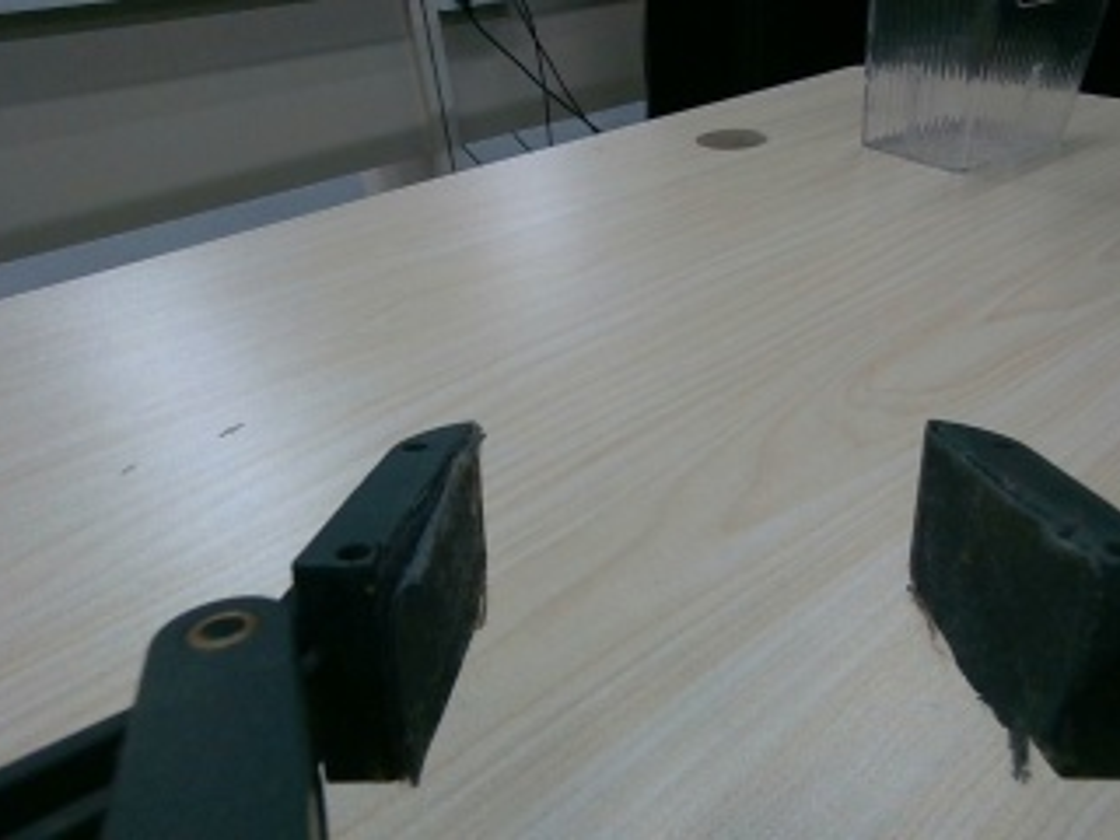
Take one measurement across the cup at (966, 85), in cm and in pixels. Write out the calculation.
Physical size ≈ 12.1 cm
Edges: (866, 85), (1079, 85)
Apparent size = 1079 - 866 = 213 px
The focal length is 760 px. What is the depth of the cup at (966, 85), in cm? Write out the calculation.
Distance = focal length · physical size / apparent size = 760 · 12.1 / 213 = 43.2 cm
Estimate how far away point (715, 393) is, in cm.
26.8
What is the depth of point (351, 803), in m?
0.15
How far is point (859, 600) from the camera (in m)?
0.19
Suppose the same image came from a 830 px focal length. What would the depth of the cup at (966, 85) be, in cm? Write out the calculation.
Distance = focal length · physical size / apparent size = 830 · 12.1 / 213 = 47.2 cm
